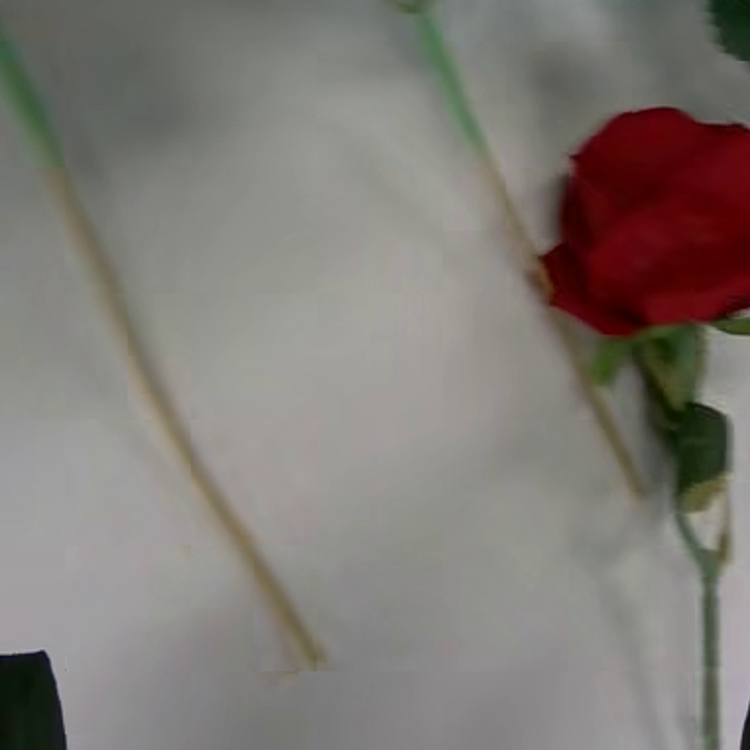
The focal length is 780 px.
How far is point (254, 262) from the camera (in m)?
0.21
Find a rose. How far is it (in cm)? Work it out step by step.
Pixel: (646, 217)
Endpoints: (673, 108), (710, 322)
Apparent span = √((710 − 673)² + (322 − 108)²) = 217 px
Actual span ≈ 6.2 cm
Distance = focal length × actual span / apparent span = 780 × 6.2 / 217 = 22.3 cm
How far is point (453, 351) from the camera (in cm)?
23.7
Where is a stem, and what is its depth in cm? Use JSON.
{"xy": [16, 85], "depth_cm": 18.3}
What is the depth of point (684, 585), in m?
0.28
